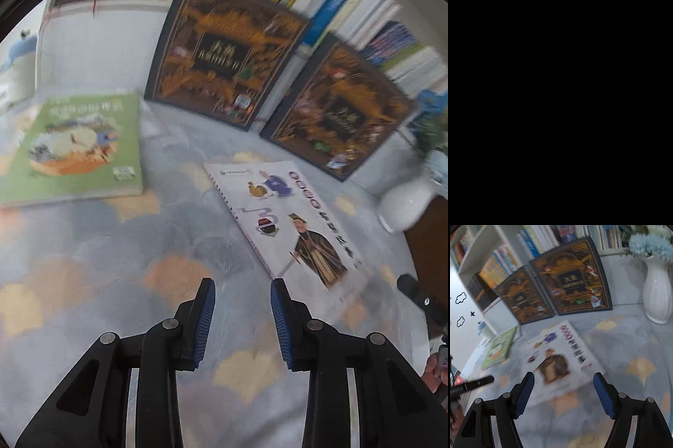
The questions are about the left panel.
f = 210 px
Euclidean the tabletop @ (70,276)–the white picture book @ (288,221) - 23.6 cm.
range to the tabletop @ (70,276) - 12.9 cm.
the white picture book @ (288,221) camera range - 25.0 cm.
